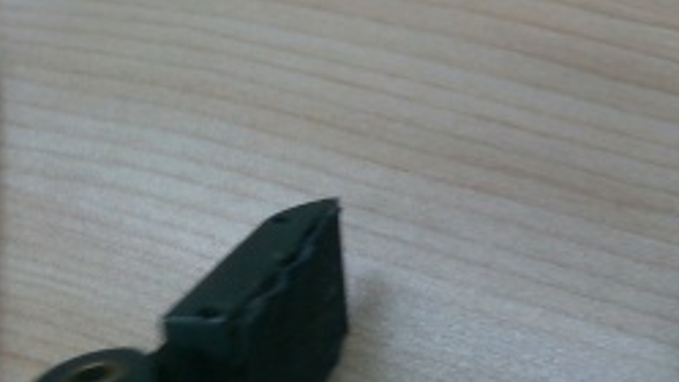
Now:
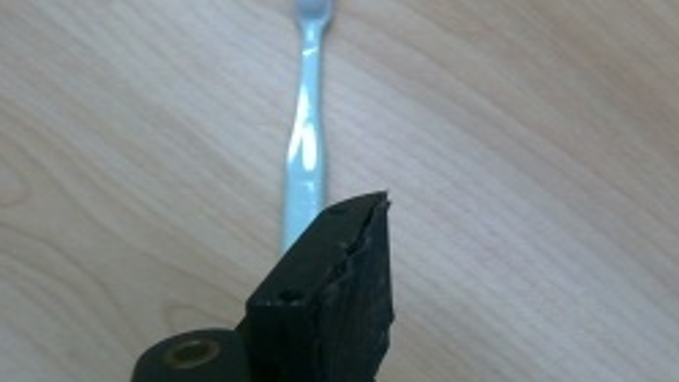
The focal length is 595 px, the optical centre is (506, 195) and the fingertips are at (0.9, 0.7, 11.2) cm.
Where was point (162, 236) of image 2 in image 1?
out of view
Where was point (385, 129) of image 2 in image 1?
[85, 22]
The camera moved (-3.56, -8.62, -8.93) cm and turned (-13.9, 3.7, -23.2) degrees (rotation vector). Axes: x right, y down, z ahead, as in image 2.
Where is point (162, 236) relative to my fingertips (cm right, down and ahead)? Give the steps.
Match in image 1: out of view, so can't triangulate
Depth ≈ 18.0 cm
Right of the camera = (x - centre x) · depth / focal length = (162 - 506) · 18.0 / 595 = -10.4 cm
Down from the camera = (y - centre y) · depth / focal length = (236 - 195) · 18.0 / 595 = 1.2 cm
Offset = (right, down, depth) - fingertips = (-10.4, 1.2, 18.0) - (0.9, 0.7, 11.2) = (-11.3, 0.5, 6.8) cm
Between the fingers? no
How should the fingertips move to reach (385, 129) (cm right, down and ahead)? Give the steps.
Match in image 1: (85, 22)
Lens distortion: small
With the camera's turn undone = (85, 22) rotated by (13.9, -3.7, 23.2) degrees = (112, -363)
Shift in y = -363 - 129 = -492 px
Pixels from centre = -363 - 195 = -558 px
Depth = (focal length · move down - pixels from centre · move ahead) / shift = (595 · (-8.62) - (-558) · (-8.93)) / (-492) = (-5128.9 - 4982.94) / (-492) = -10111.84 / (-492) = 20.6 cm
Right of the camera = (x - centre x) · depth / focal length = (385 - 506) · 20.6 / 595 = -4.2 cm
Down from the camera = (y - centre y) · depth / focal length = (129 - 195) · 20.6 / 595 = -2.3 cm
Offset = (right, down, depth) - fingertips = (-4.2, -2.3, 20.6) - (0.9, 0.7, 11.2) = (-5.1, -3.0, 9.4) cm
Between the fingers? no
